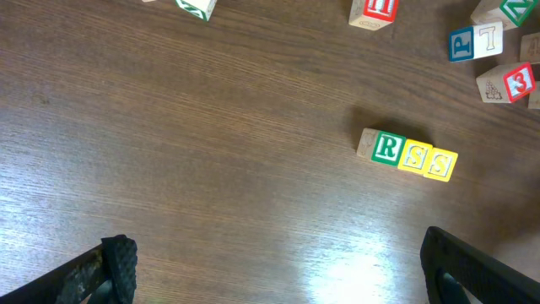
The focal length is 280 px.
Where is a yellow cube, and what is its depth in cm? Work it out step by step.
Position in the image: (441, 159)
Edge pixels: (437, 179), (444, 150)
Size in the image = sqrt((444 - 437)**2 + (179 - 150)**2) = 30 px
Real size ~ 2.9 cm
Distance = focal length * real size / size in the image = 280 * 2.9 / 30 = 27.1 cm
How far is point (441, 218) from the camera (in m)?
0.320
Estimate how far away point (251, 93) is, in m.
0.264
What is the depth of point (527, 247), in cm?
34.7
